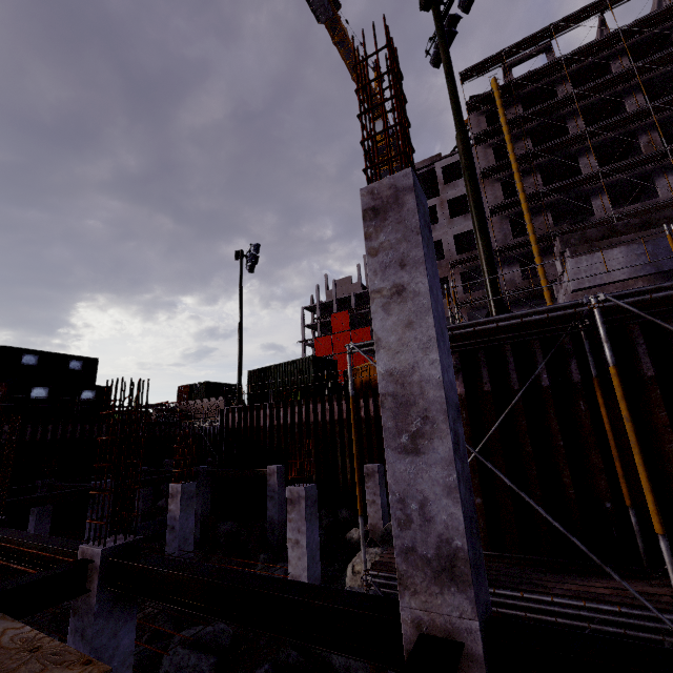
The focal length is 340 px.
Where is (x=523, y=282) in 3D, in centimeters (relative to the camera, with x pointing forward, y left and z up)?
(2880, -1597, 463)

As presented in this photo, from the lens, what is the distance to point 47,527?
15.8 m

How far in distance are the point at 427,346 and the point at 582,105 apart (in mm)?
39085

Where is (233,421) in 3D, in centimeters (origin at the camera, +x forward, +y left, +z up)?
(2072, 631, -521)

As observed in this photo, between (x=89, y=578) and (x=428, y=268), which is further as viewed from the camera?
(x=89, y=578)

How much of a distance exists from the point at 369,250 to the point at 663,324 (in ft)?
13.3

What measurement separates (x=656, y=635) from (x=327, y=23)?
189 ft

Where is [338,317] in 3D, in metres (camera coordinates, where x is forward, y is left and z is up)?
(63.69, -0.30, 3.68)

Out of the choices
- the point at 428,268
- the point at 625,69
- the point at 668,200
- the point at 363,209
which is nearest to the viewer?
the point at 428,268

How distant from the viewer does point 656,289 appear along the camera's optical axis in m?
4.75

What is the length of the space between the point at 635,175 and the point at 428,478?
117ft

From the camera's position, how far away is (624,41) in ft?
89.0

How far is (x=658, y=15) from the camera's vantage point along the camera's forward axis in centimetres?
2680

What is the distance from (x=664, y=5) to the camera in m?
28.1

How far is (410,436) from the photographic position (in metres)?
2.96

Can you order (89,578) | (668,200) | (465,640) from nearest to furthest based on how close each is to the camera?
1. (465,640)
2. (89,578)
3. (668,200)

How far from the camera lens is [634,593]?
4004 mm

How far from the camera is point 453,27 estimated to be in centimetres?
1160

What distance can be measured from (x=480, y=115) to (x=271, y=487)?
3872cm

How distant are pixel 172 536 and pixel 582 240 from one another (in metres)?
15.7

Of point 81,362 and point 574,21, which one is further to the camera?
point 574,21

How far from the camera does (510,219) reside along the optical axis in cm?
3039

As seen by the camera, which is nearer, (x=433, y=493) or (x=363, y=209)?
(x=433, y=493)
